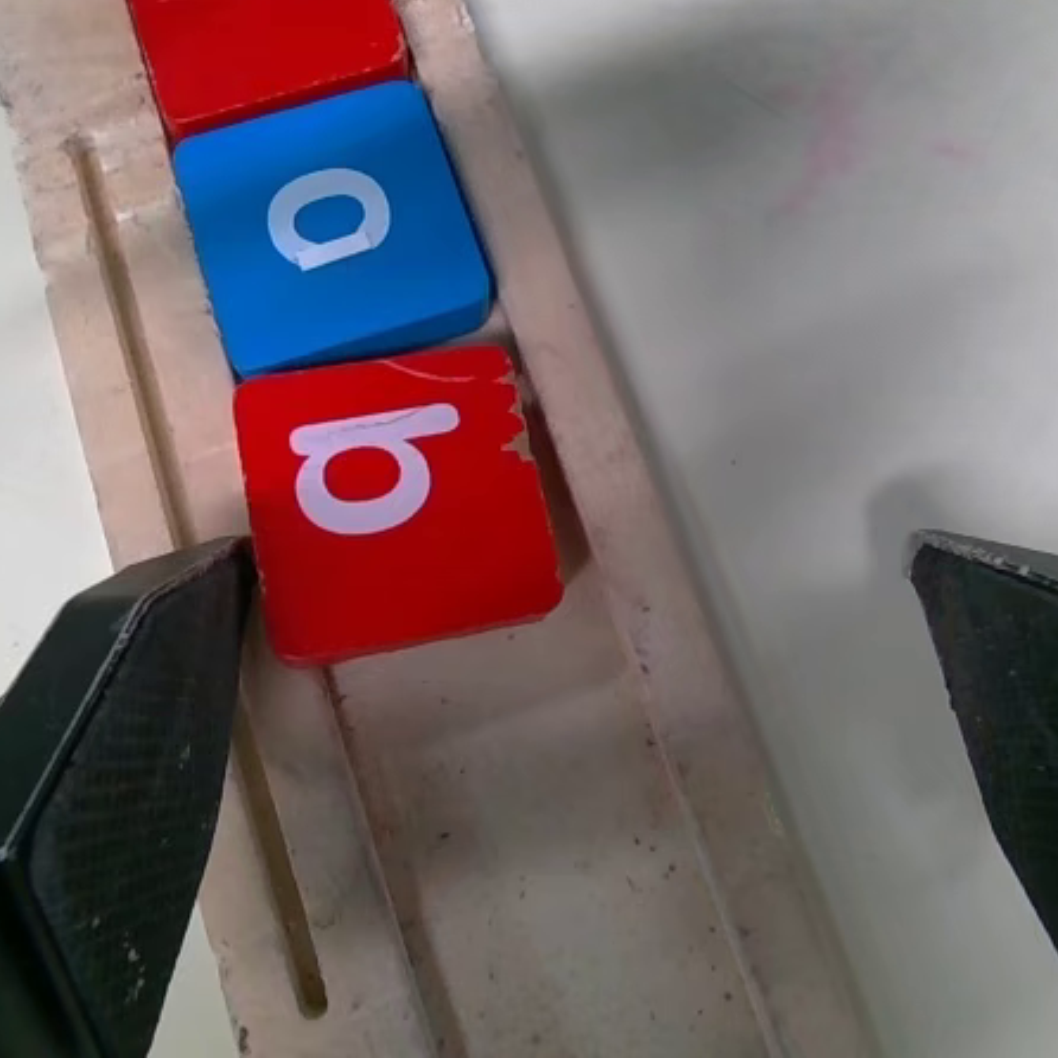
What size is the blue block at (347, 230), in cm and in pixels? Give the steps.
Physical span ~ 3.3 cm
Endpoints: (201, 271), (462, 199)
Span in the image = sqrt((462 - 201)**2 + (271 - 199)**2) = 271 px
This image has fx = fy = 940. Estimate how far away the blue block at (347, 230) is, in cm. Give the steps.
Distance = focal length * physical span / span in the image = 940 * 3.3 / 271 = 11.4 cm
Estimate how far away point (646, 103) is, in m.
0.142
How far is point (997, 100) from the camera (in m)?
0.143
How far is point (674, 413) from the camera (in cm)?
13.1
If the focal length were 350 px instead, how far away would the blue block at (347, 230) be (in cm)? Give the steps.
Distance = focal length * physical span / span in the image = 350 * 3.3 / 271 = 4.3 cm
